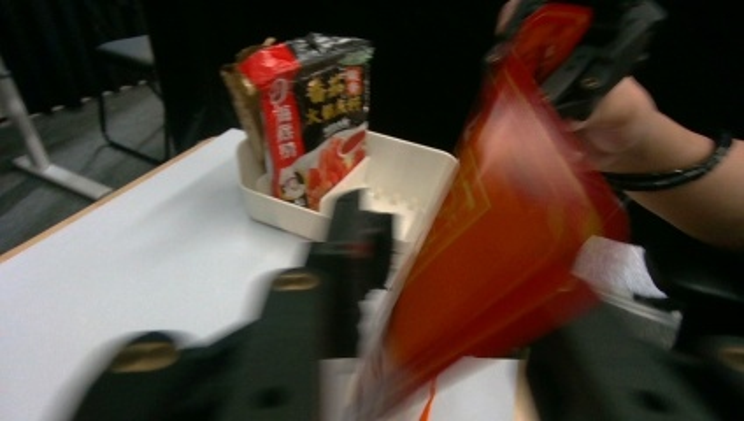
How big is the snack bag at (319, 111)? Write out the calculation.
Actual span ≈ 16.4 cm
Endpoints: (299, 39), (338, 181)
Apparent span = sqrt((338 - 299)^2 + (181 - 39)^2) = 147 px
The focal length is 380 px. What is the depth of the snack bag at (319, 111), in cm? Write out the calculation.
Depth = focal length * actual span / apparent span = 380 * 16.4 / 147 = 42.4 cm
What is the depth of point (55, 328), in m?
0.325
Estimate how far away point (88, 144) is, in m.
1.792
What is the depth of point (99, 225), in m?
0.435
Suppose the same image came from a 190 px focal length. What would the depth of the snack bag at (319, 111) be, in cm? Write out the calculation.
Depth = focal length * actual span / apparent span = 190 * 16.4 / 147 = 21.2 cm
